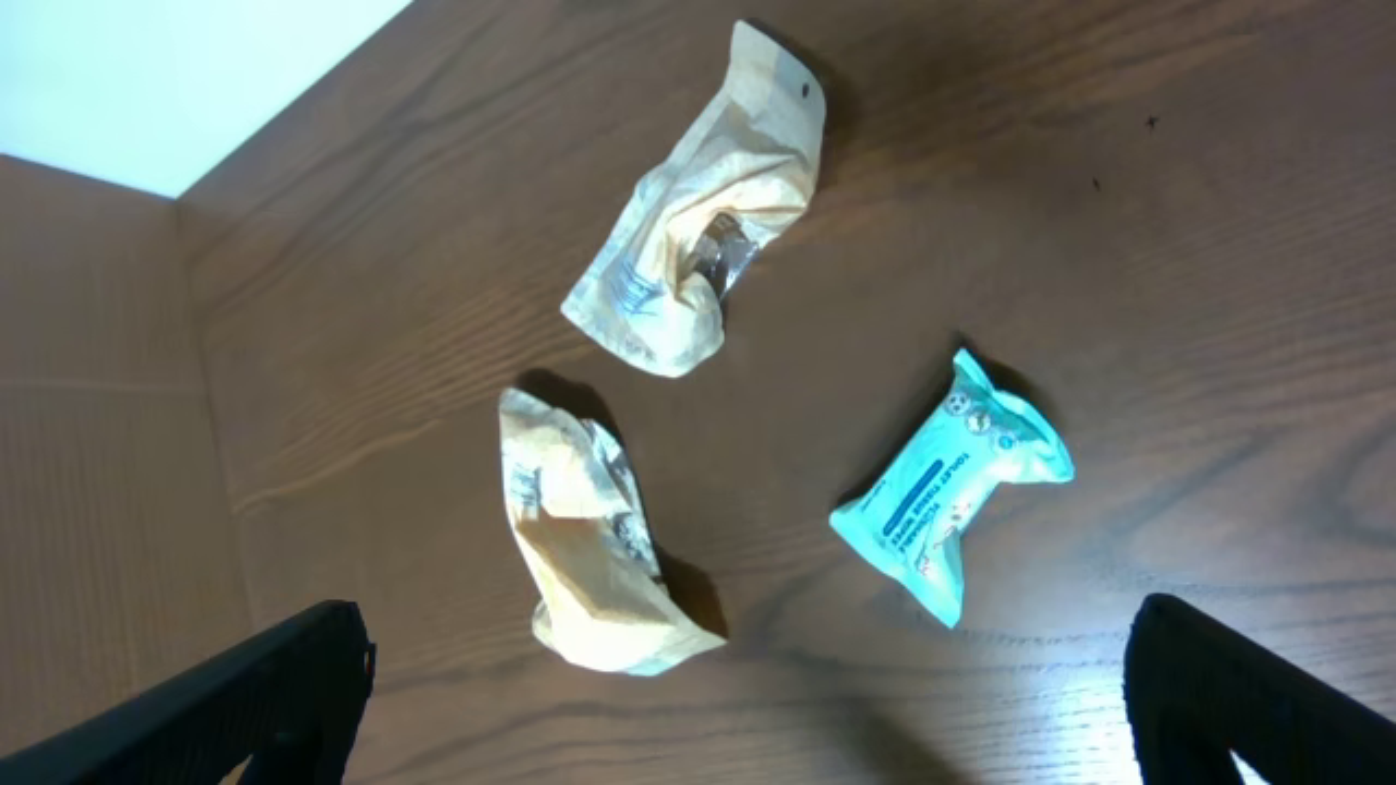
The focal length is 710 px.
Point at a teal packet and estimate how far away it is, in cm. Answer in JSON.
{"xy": [987, 443], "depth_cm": 34.4}
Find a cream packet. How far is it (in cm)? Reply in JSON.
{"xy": [729, 192], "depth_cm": 40.1}
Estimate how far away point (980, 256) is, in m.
0.392
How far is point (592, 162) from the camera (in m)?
0.510
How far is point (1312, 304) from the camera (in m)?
0.327
